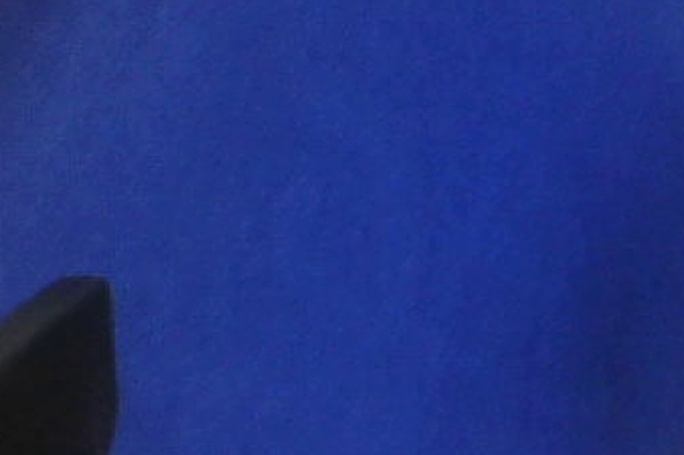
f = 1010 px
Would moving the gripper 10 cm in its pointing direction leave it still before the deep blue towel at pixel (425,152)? Yep
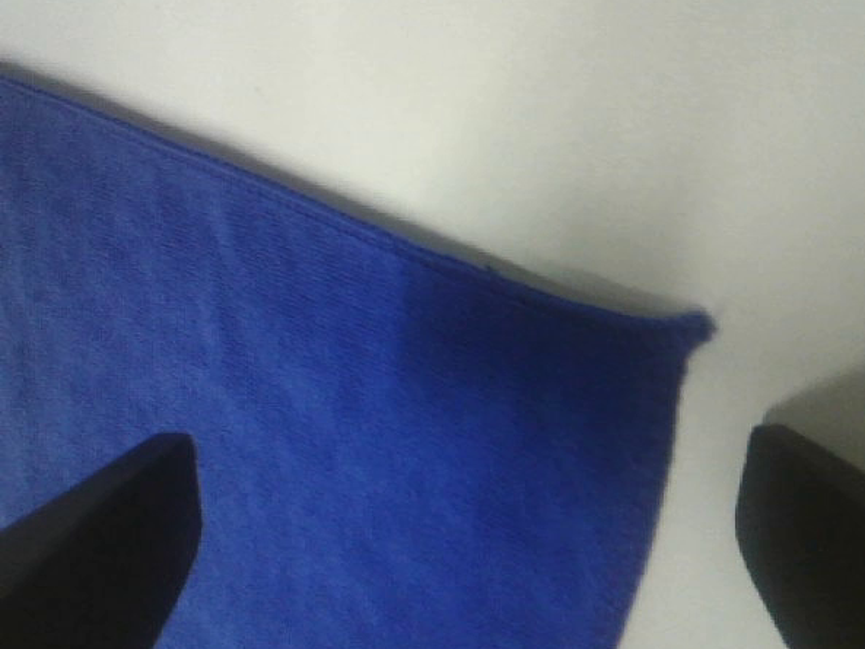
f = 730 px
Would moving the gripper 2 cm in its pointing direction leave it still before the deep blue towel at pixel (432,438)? Yep
